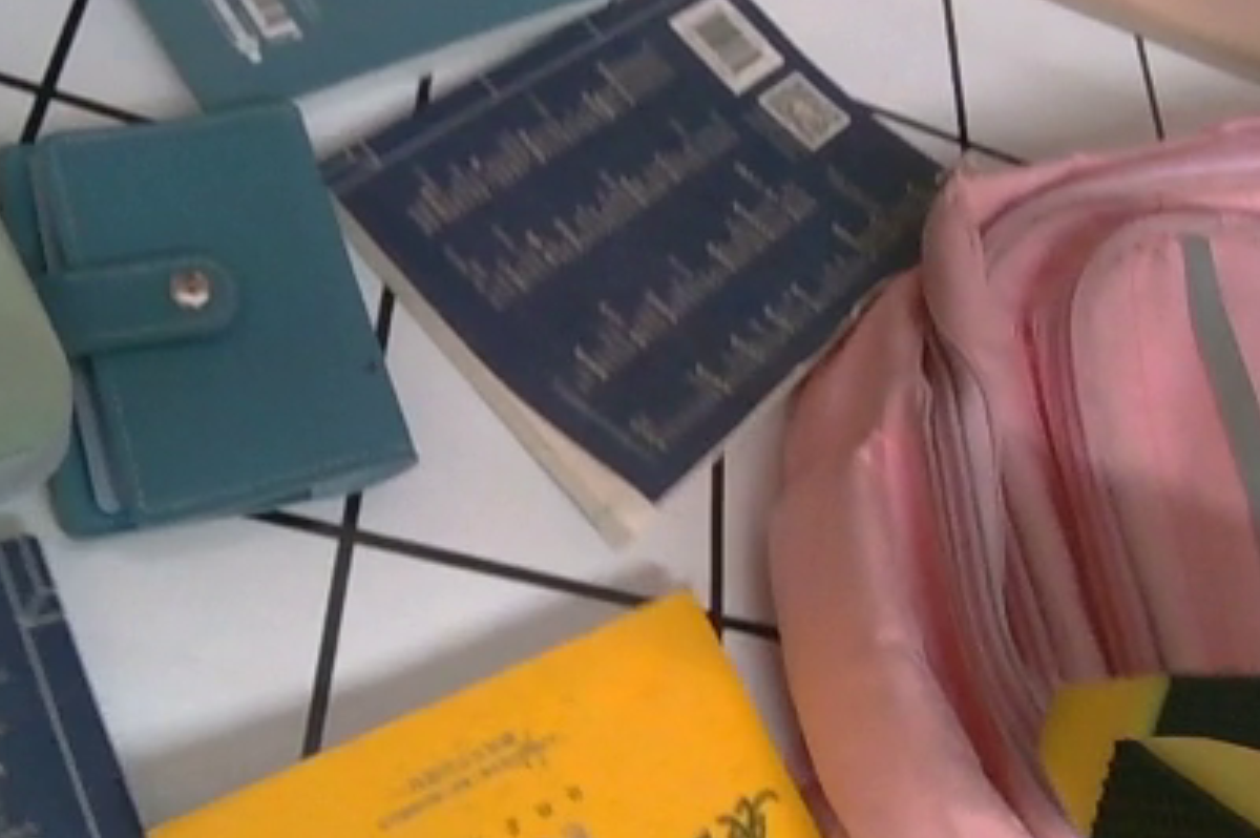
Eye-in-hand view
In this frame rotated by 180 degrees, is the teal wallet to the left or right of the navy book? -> Right.
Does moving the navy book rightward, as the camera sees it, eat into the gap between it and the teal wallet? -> No.
